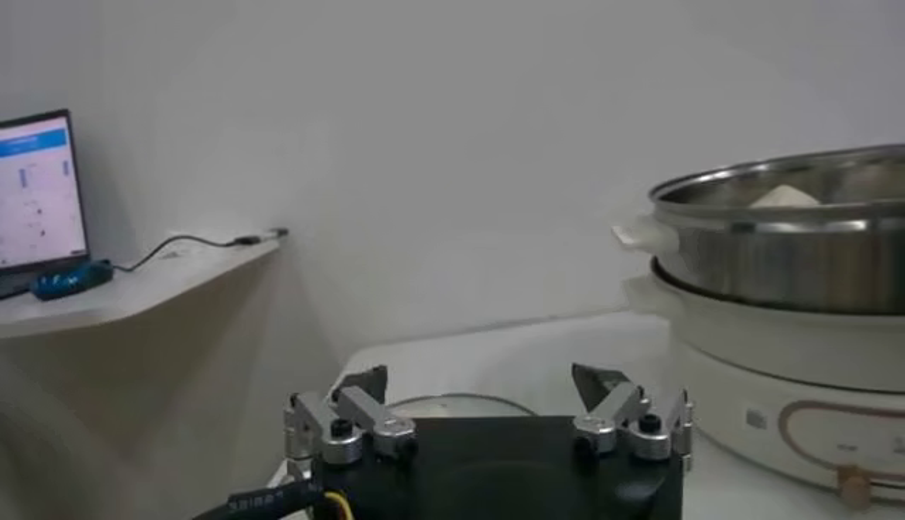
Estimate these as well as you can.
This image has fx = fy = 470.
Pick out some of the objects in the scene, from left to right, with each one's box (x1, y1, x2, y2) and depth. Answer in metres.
- blue computer mouse: [30, 260, 115, 301], 0.548 m
- white electric cooker: [344, 312, 853, 520], 0.614 m
- metal steamer pot: [614, 144, 905, 315], 0.287 m
- white electric cooker: [624, 274, 905, 509], 0.321 m

